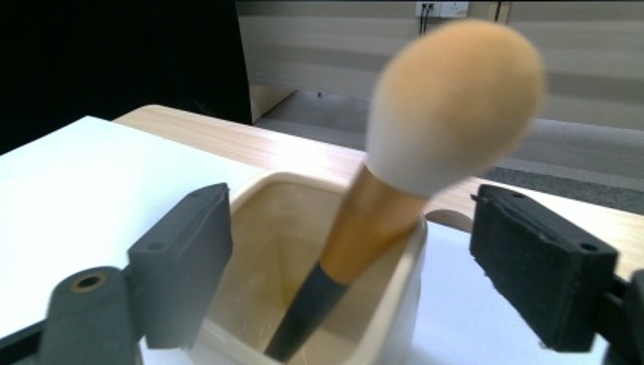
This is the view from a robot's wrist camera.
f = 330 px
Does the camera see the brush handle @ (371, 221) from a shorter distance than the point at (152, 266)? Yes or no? no
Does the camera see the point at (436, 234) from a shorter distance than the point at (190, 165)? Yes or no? yes
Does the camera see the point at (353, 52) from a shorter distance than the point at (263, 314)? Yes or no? no
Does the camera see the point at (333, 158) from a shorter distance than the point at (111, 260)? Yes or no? no
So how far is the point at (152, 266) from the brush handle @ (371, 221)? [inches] 2.7 inches
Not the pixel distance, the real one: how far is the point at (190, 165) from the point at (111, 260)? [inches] 5.3 inches
